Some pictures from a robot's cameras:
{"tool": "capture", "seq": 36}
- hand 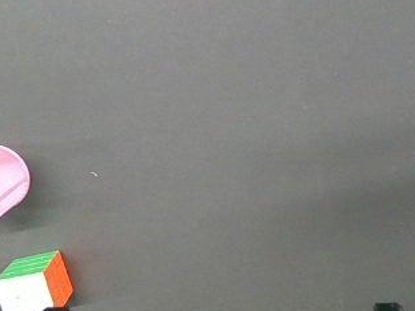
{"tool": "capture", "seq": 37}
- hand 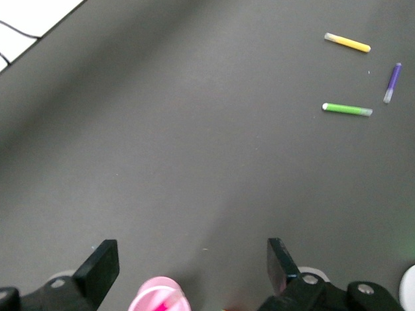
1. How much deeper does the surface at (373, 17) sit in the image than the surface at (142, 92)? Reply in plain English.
7.1 inches, approximately.
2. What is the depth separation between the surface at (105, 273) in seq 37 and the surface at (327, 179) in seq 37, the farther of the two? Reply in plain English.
About 17.6 inches further away.
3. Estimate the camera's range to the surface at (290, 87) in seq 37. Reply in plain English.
Depth: 24.8 inches.
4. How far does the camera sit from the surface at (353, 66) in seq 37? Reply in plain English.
26.8 inches from the camera.
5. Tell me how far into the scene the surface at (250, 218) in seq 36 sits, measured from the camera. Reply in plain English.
Close to 25.3 inches.
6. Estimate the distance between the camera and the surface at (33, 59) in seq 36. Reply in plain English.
Approximately 24.1 inches.
